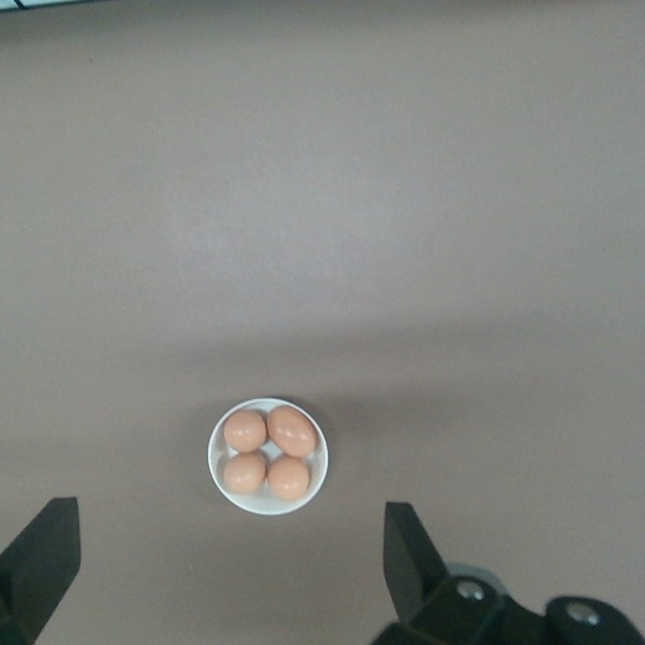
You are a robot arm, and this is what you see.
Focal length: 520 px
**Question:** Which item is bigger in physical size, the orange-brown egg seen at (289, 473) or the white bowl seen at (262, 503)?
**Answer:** the white bowl

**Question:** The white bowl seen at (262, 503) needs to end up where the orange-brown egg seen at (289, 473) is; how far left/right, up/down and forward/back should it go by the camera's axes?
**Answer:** right by 27 mm; up by 34 mm; back by 12 mm

